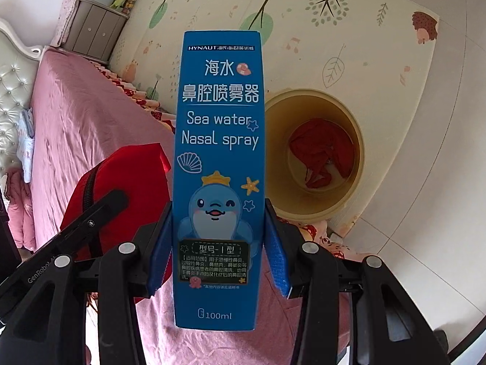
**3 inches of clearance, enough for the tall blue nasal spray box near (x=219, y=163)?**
Yes.

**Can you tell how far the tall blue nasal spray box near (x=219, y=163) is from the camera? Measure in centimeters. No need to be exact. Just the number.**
11

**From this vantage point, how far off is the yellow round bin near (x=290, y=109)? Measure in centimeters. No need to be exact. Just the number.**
55

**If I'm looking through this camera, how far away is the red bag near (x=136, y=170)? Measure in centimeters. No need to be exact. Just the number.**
18

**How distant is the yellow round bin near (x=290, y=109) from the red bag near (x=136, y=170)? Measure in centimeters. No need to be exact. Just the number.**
46

